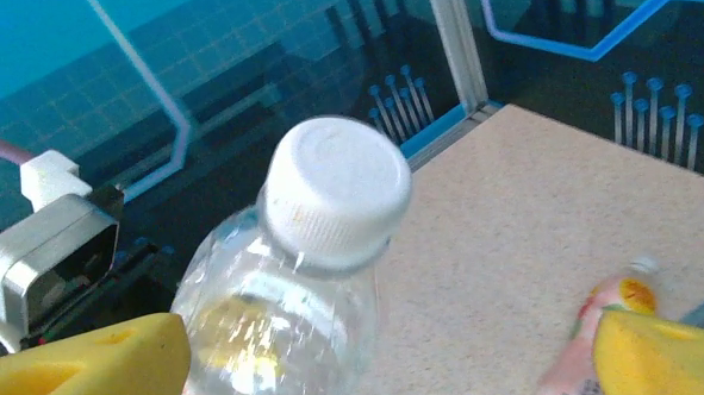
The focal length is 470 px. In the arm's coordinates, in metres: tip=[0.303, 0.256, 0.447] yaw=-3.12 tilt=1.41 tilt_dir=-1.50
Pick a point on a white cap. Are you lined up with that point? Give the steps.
White cap: at (340, 181)
Where the gripper would land if lowered straight down: below the picture
Gap right in the picture ~ -0.003 m
Gap up in the picture ~ 0.020 m
Picture right, in the arm's axes = (cos(yaw), sin(yaw)) = (cos(-3.12), sin(-3.12)) = (-1.000, -0.022)
Picture up, in the arm's axes = (-sin(yaw), cos(yaw)) = (0.022, -1.000)
Move = gap right * picture right + gap up * picture up = -0.003 * (-1.000, -0.022) + 0.020 * (0.022, -1.000) = (0.003, -0.020) m
New position = tip + move = (0.303, 0.256) + (0.003, -0.020) = (0.306, 0.236) m
Distance to move = sqrt(0.003**2 + (-0.020)**2) = 0.02022 m
Lined up (within 0.02 m)? 0.02022 >= 0.02, so no
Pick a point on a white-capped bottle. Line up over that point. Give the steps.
White-capped bottle: at (276, 301)
Where the gripper would land if lowered straight down: below the picture
Gap right in the picture ~ -0.028 m
Gap up in the picture ~ 0.015 m
Picture right, in the arm's axes = (cos(yaw), sin(yaw)) = (cos(-3.12), sin(-3.12)) = (-1.000, -0.022)
Picture up, in the arm's axes = (-sin(yaw), cos(yaw)) = (0.022, -1.000)
Move = gap right * picture right + gap up * picture up = -0.028 * (-1.000, -0.022) + 0.015 * (0.022, -1.000) = (0.028, -0.014) m
New position = tip + move = (0.303, 0.256) + (0.028, -0.014) = (0.331, 0.242) m
Distance to move = sqrt(0.028**2 + (-0.014)**2) = 0.031 m
Lined up before the move (within 0.02 m)? 0.031 >= 0.02, so no
